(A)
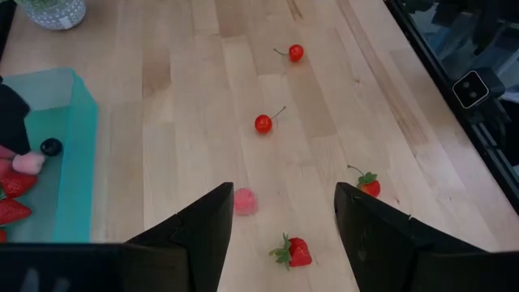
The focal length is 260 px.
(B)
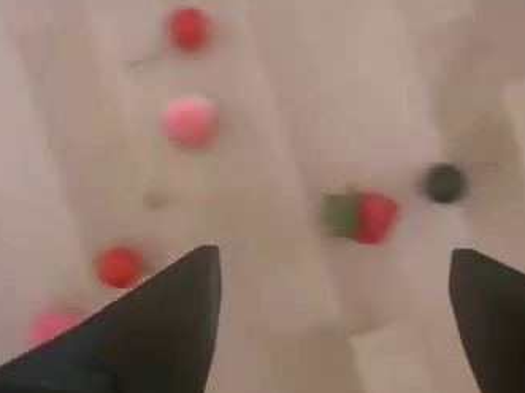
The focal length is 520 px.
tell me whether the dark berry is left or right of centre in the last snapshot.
Right
